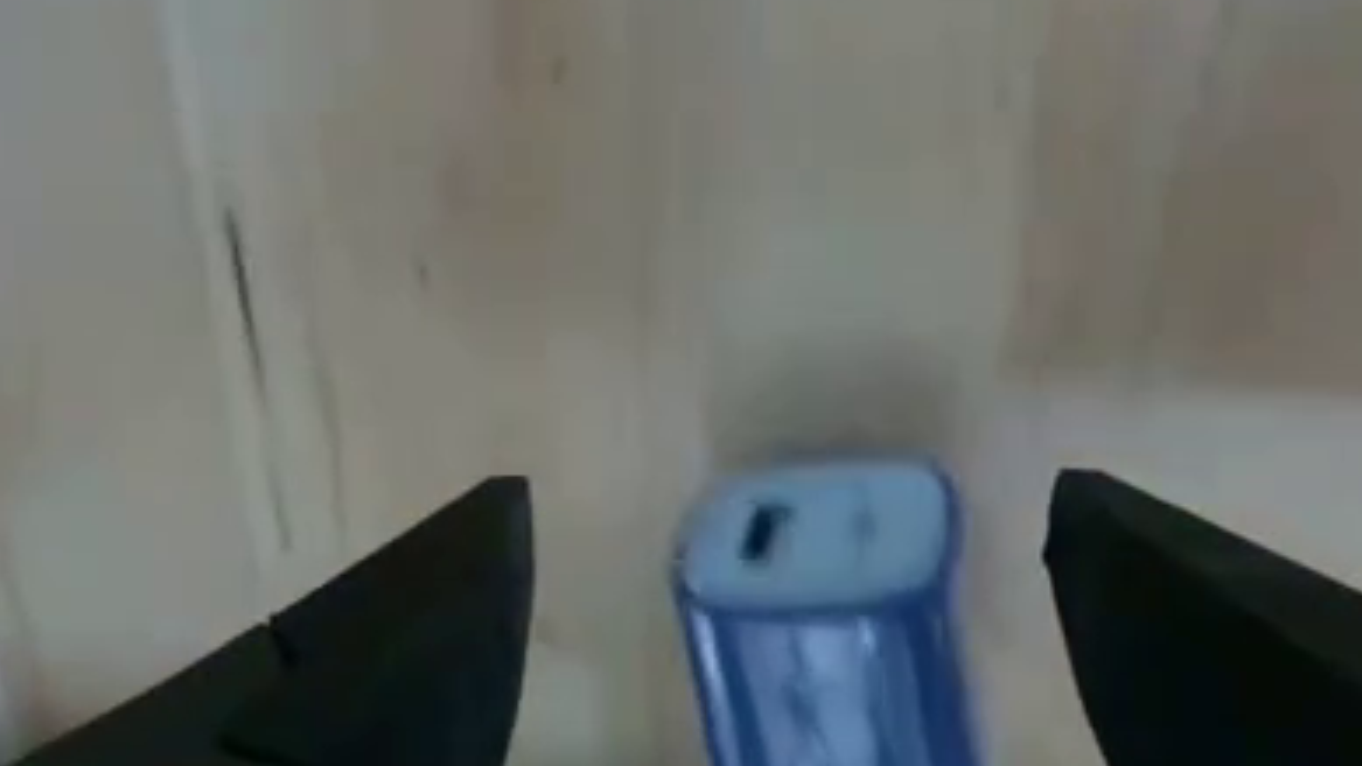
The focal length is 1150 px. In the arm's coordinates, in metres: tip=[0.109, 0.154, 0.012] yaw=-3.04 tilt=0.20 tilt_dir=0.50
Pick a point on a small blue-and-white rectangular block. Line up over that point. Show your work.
Small blue-and-white rectangular block: pixel (828, 662)
Going straight down, the gripper lands at: (848, 356)
Gap right in the image ≈ 0.000 m
Gap up in the image ≈ -0.025 m
Image right, in the arm's axes = (cos(yaw), sin(yaw)) = (cos(-3.04), sin(-3.04)) = (-0.995, -0.101)
Image up, in the arm's axes = (-sin(yaw), cos(yaw)) = (0.101, -0.995)
Move = gap right × image right + gap up × image up = 0.000 × (-0.995, -0.101) + (-0.025) × (0.101, -0.995) = (-0.003, 0.025) m
New position = tip + move = (0.109, 0.154) + (-0.003, 0.025) = (0.106, 0.179) m
Distance to move = √((-0.003)² + 0.025²) = 0.025 m
Lined up before the move (within 0.02 m)? 0.025 ≥ 0.02, so no
